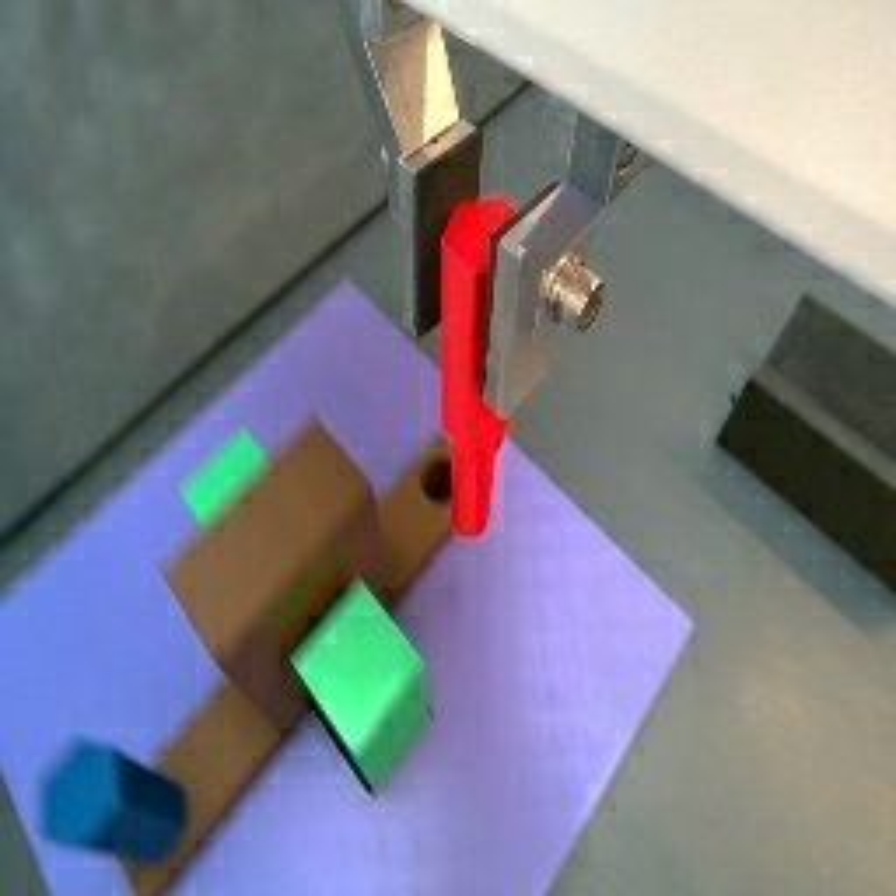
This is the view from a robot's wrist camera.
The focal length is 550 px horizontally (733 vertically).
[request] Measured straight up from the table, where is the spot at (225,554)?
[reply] 133 millimeters
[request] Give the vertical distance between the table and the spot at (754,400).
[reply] 38 millimeters
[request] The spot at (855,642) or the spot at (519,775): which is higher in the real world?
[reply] the spot at (519,775)
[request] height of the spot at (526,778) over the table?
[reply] 54 millimeters
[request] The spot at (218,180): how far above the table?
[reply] 57 millimeters
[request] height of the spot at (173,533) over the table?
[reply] 54 millimeters
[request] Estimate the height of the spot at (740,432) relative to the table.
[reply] 17 millimeters
